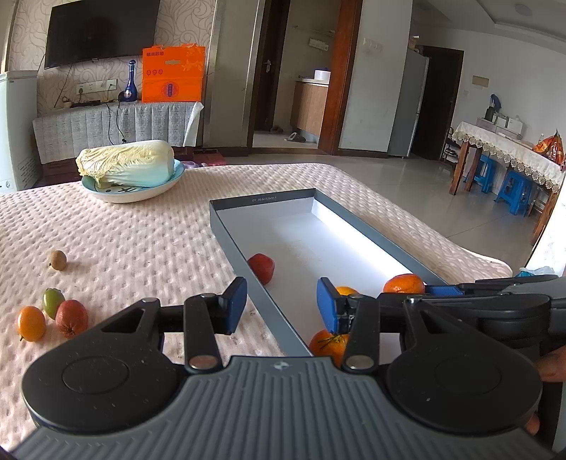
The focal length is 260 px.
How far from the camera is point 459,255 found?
36.4 centimetres

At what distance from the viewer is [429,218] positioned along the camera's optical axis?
5.762 feet

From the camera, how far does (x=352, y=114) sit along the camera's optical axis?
101.38 inches

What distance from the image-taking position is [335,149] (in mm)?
2724

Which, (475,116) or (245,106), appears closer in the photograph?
(245,106)

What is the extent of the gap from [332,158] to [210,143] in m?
1.288

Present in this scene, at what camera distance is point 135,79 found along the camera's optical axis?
1489 millimetres

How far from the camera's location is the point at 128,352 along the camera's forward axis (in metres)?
0.058

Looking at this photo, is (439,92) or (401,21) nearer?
(401,21)

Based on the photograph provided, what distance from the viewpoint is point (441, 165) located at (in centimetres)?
351.2

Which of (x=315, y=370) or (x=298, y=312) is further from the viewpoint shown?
(x=298, y=312)

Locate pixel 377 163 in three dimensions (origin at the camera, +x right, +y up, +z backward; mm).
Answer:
(1096, 771, -2865)

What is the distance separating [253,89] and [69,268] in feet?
6.993

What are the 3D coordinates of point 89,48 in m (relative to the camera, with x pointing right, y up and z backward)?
(-1.416, 1.307, -1.168)

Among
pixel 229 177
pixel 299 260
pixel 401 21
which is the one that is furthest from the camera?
pixel 401 21

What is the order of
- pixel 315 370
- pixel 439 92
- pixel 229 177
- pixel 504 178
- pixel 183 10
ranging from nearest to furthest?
pixel 315 370
pixel 229 177
pixel 183 10
pixel 504 178
pixel 439 92

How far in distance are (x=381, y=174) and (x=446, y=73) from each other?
8.553 ft

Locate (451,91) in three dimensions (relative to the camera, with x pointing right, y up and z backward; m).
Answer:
(2.668, 2.168, -3.124)

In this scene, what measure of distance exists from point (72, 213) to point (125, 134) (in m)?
1.391

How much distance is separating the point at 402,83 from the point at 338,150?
1260 millimetres

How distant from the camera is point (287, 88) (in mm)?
3284

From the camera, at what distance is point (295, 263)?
12.19 inches

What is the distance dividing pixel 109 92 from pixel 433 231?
218.3 cm
